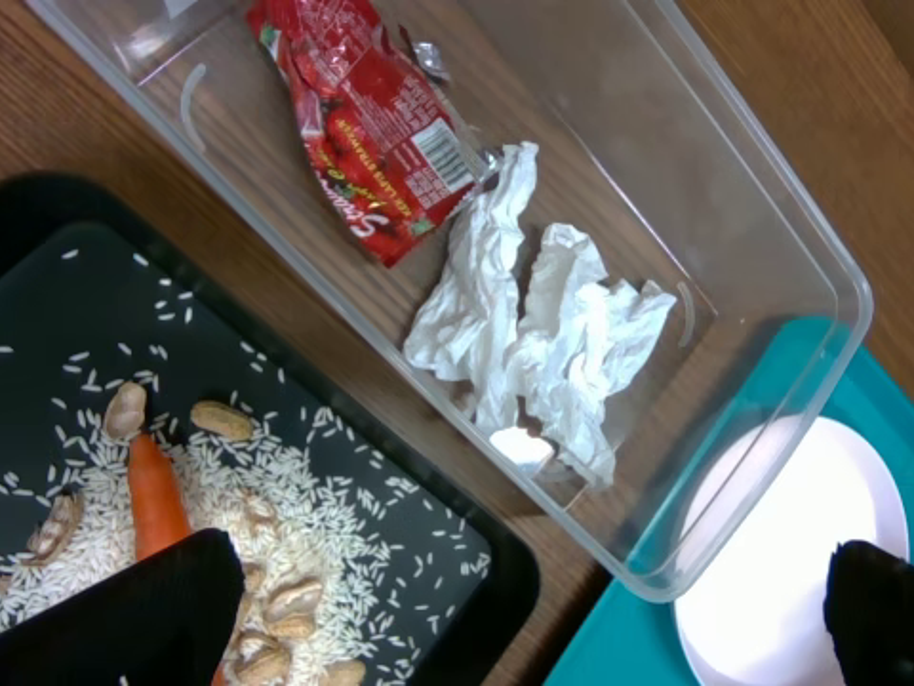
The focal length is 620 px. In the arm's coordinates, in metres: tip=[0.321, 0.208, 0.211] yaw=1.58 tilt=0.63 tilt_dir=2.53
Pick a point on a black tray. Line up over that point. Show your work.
Black tray: pixel (2, 298)
Where the gripper would land: (353, 432)
Offset right in the picture ≈ -0.136 m
Offset up in the picture ≈ 0.057 m
Picture right, in the arm's axes = (cos(yaw), sin(yaw)) = (cos(1.58), sin(1.58)) = (-0.009, 1.000)
Picture up, in the arm's axes = (-sin(yaw), cos(yaw)) = (-1.000, -0.009)
Move = offset right × picture right + offset up × picture up = -0.136 × (-0.009, 1.000) + 0.057 × (-1.000, -0.009) = (-0.056, -0.137) m
New position = tip + move = (0.321, 0.208) + (-0.056, -0.137) = (0.265, 0.071) m
Length of the move = √((-0.056)² + (-0.137)²) = 0.148 m
Lined up before the move (within 0.02 m)? 0.148 ≥ 0.02, so no
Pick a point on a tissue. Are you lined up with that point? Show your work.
Tissue: pixel (463, 332)
Where the gripper would land: (353, 432)
Offset right in the picture ≈ 0.048 m
Offset up in the picture ≈ 0.049 m
Picture right, in the arm's axes = (cos(yaw), sin(yaw)) = (cos(1.58), sin(1.58)) = (-0.009, 1.000)
Picture up, in the arm's axes = (-sin(yaw), cos(yaw)) = (-1.000, -0.009)
Move = offset right × picture right + offset up × picture up = 0.048 × (-0.009, 1.000) + 0.049 × (-1.000, -0.009) = (-0.049, 0.048) m
New position = tip + move = (0.321, 0.208) + (-0.049, 0.048) = (0.272, 0.256) m
Length of the move = √((-0.049)² + 0.048²) = 0.069 m
Lined up (within 0.02 m)? 0.069 ≥ 0.02, so no
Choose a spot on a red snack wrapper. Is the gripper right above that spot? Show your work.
Red snack wrapper: pixel (383, 145)
Where the gripper would land: (353, 432)
Offset right in the picture ≈ 0.007 m
Offset up in the picture ≈ 0.132 m
Picture right, in the arm's axes = (cos(yaw), sin(yaw)) = (cos(1.58), sin(1.58)) = (-0.009, 1.000)
Picture up, in the arm's axes = (-sin(yaw), cos(yaw)) = (-1.000, -0.009)
Move = offset right × picture right + offset up × picture up = 0.007 × (-0.009, 1.000) + 0.132 × (-1.000, -0.009) = (-0.132, 0.006) m
New position = tip + move = (0.321, 0.208) + (-0.132, 0.006) = (0.189, 0.214) m
Length of the move = √((-0.132)² + 0.006²) = 0.132 m
Lined up (within 0.02 m)? 0.132 ≥ 0.02, so no
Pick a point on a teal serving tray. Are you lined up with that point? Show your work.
Teal serving tray: pixel (623, 650)
Where the gripper would land: (353, 432)
Offset right in the picture ≈ 0.151 m
Offset up in the picture ≈ -0.127 m
Picture right, in the arm's axes = (cos(yaw), sin(yaw)) = (cos(1.58), sin(1.58)) = (-0.009, 1.000)
Picture up, in the arm's axes = (-sin(yaw), cos(yaw)) = (-1.000, -0.009)
Move = offset right × picture right + offset up × picture up = 0.151 × (-0.009, 1.000) + (-0.127) × (-1.000, -0.009) = (0.126, 0.152) m
New position = tip + move = (0.321, 0.208) + (0.126, 0.152) = (0.447, 0.360) m
Length of the move = √(0.126² + 0.152²) = 0.197 m
Lined up (within 0.02 m)? 0.197 ≥ 0.02, so no
